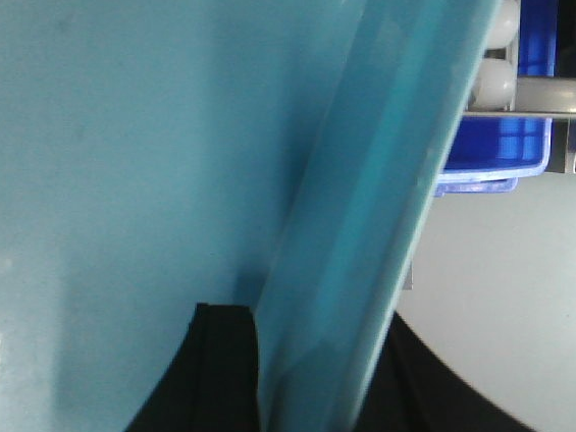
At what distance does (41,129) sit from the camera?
0.13 metres

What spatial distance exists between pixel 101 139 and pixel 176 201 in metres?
0.03

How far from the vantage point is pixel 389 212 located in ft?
0.28

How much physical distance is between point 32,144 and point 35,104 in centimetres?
1.0

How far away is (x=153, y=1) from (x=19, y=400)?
115 mm

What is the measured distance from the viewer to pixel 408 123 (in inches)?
3.51

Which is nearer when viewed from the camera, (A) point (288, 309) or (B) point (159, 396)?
(B) point (159, 396)

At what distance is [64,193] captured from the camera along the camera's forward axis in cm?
13.5

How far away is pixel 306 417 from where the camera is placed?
3.34 inches

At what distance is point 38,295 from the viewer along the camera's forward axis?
139mm

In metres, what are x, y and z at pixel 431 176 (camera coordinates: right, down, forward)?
(0.023, -0.006, 0.080)

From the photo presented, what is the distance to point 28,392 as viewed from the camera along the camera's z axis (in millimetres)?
144

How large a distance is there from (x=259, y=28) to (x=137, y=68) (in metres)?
0.03

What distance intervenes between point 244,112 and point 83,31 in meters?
0.04

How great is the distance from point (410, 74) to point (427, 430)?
6.2 cm

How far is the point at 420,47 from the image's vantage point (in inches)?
3.67

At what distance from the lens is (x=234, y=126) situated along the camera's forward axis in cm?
13.5

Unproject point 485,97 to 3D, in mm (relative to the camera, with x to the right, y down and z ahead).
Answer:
(125, -75, 315)

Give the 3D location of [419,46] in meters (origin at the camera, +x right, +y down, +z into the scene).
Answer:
(0.025, -0.032, 0.094)

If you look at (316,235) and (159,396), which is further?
(316,235)

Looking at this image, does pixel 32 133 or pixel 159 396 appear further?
pixel 32 133
